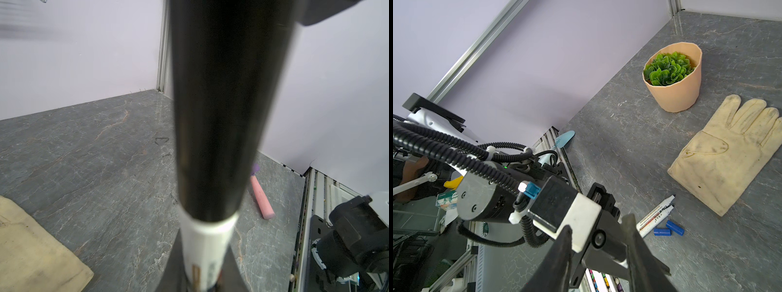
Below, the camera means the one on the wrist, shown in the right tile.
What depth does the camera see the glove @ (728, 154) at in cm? 35.5 centimeters
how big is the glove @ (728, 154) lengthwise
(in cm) 24.0 centimeters
